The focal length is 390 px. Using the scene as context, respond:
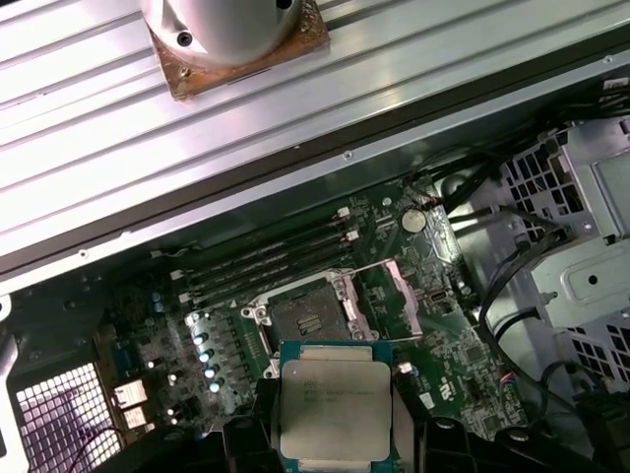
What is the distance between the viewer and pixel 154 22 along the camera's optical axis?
0.341m

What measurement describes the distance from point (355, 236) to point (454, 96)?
0.150 meters

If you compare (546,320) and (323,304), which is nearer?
(546,320)

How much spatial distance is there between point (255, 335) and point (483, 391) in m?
0.198

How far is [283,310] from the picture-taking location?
1.084 feet

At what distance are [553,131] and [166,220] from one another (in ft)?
0.860

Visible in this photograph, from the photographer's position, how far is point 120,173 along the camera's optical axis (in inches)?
14.33

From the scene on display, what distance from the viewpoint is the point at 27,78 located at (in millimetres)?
371

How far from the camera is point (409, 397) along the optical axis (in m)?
0.136

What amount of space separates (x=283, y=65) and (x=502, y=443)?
1.162 ft

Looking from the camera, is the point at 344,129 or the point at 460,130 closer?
the point at 344,129

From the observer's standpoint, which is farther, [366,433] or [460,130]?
[460,130]

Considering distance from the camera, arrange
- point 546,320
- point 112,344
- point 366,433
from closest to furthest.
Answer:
point 366,433 < point 546,320 < point 112,344

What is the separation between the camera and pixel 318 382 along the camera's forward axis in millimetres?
152

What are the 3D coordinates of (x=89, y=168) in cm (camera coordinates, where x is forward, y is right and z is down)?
(36.5, -21.1, -6.8)

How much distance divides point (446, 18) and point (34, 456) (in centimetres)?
46.3

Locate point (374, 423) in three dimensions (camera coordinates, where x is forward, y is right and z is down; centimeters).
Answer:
(15.0, 2.4, 7.0)

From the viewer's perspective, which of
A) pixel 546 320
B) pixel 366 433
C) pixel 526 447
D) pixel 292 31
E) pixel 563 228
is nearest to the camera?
pixel 526 447

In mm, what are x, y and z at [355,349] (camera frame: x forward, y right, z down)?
(162, 18, 45)

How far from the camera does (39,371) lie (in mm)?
243

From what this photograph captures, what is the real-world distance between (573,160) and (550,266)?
0.073 metres

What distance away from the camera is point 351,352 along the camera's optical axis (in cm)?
16.1

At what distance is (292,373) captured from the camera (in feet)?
0.501
